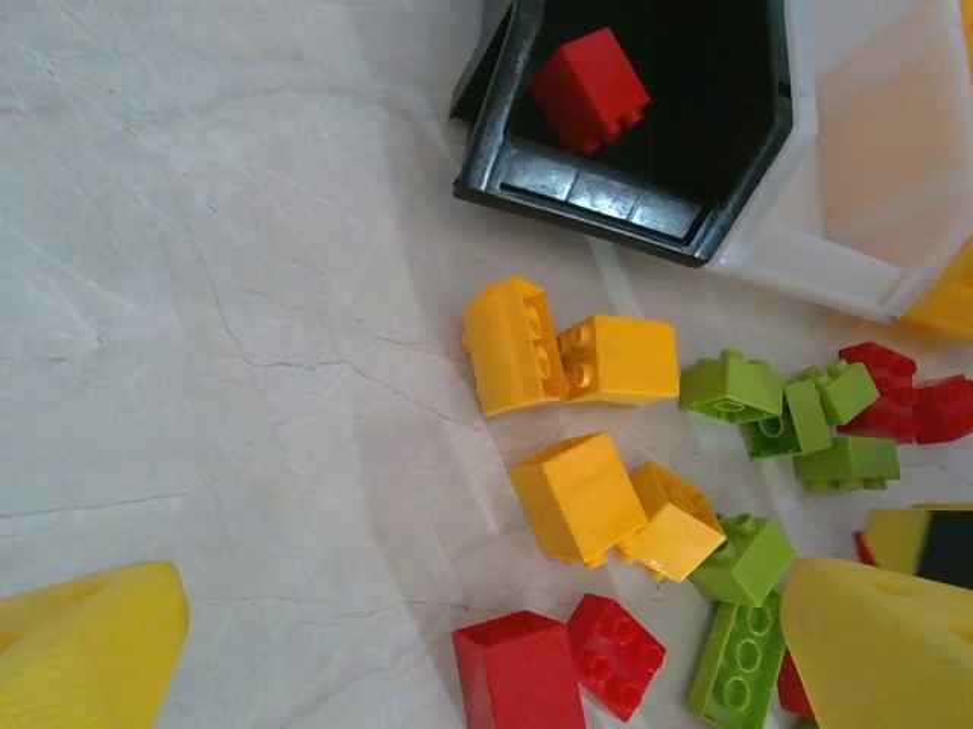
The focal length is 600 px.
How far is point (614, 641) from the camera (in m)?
0.216
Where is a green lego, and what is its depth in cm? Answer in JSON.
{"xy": [735, 682], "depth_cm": 24.4}
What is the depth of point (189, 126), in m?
0.226
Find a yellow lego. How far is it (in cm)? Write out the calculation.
Position in the image: (575, 492)
Opposite edges: (532, 524), (629, 481)
Apparent size = √((629 − 532)² + (524 − 481)²) = 106 px
True size ≈ 4.1 cm
Distance from the camera = focal length × true size ÷ apparent size = 600 × 4.1 ÷ 106 = 23.2 cm
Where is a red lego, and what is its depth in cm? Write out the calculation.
Position in the image: (589, 91)
Opposite edges: (561, 46), (615, 139)
Apparent size = √((615 − 561)² + (139 − 46)²) = 108 px
True size ≈ 4.6 cm
Distance from the camera = focal length × true size ÷ apparent size = 600 × 4.6 ÷ 108 = 25.6 cm
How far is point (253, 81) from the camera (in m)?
0.240
